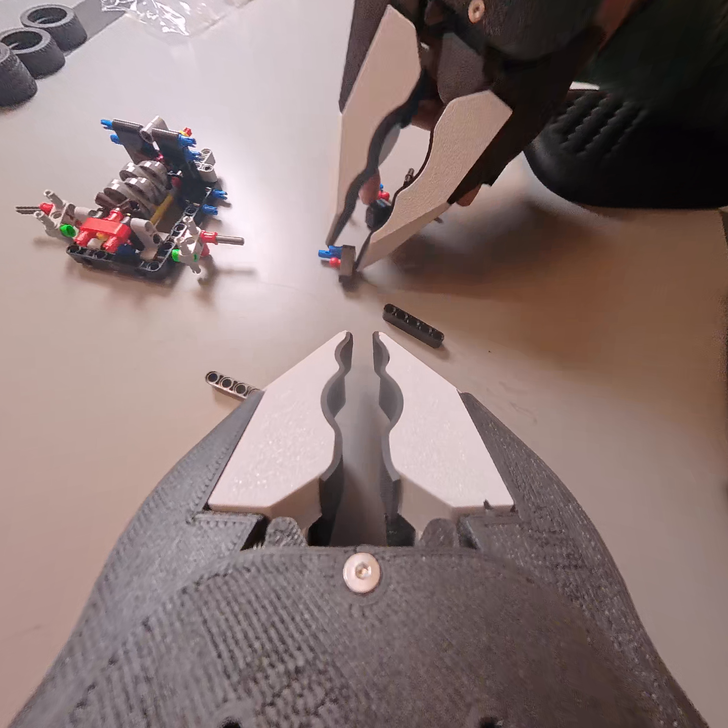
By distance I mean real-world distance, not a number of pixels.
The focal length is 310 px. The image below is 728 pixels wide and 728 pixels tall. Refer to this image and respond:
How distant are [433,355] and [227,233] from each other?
15.7 centimetres

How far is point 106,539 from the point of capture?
13.2cm

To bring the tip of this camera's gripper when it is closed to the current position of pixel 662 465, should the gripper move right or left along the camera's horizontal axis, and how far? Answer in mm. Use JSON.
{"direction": "right", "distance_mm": 158}

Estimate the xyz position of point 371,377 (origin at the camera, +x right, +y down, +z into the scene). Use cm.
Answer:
(0.4, 0.8, 17.1)

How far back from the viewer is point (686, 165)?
9.21 inches

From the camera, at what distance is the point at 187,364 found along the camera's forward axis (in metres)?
0.17

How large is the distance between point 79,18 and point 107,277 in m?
0.32

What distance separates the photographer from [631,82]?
0.648ft

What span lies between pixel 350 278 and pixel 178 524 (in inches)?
6.34

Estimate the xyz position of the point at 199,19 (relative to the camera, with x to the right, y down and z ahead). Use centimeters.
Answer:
(-15.9, -33.3, 29.6)

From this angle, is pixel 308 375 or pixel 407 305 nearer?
pixel 308 375

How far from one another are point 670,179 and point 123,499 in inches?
15.95

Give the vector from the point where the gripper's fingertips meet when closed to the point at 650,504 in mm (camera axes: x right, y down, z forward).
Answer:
(145, 85, 1)

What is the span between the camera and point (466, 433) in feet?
0.27

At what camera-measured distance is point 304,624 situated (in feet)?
0.15

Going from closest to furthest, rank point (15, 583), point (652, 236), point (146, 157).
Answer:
point (15, 583)
point (146, 157)
point (652, 236)

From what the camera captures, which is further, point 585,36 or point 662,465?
point 662,465

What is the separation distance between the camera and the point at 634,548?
0.15 metres

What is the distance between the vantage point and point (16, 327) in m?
0.17

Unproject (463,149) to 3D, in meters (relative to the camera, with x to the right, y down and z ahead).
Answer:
(0.046, -0.098, 0.140)

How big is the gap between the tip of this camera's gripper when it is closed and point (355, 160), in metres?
0.09

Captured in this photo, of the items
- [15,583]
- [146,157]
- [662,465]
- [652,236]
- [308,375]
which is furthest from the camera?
[652,236]

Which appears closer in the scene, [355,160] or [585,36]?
[585,36]

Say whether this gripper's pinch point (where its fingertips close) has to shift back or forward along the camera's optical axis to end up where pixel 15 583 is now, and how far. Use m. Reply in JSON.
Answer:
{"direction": "back", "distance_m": 0.029}

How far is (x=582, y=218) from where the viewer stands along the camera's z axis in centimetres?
23.2

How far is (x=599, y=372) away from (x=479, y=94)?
0.16 metres

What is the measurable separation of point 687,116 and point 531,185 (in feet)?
0.32
